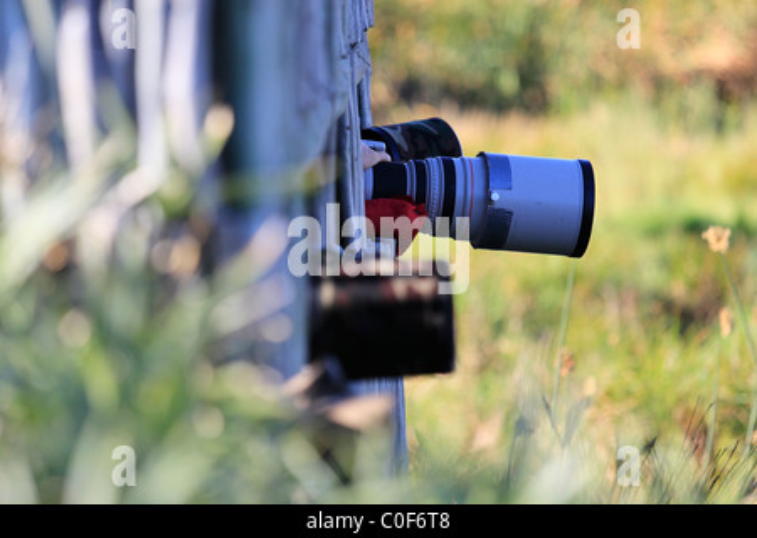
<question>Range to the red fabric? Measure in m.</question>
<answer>2.28 m</answer>
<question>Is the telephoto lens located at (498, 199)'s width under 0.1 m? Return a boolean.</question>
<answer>false</answer>
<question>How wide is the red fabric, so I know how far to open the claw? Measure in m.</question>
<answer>0.08 m</answer>
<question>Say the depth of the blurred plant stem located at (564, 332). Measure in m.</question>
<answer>2.44 m</answer>
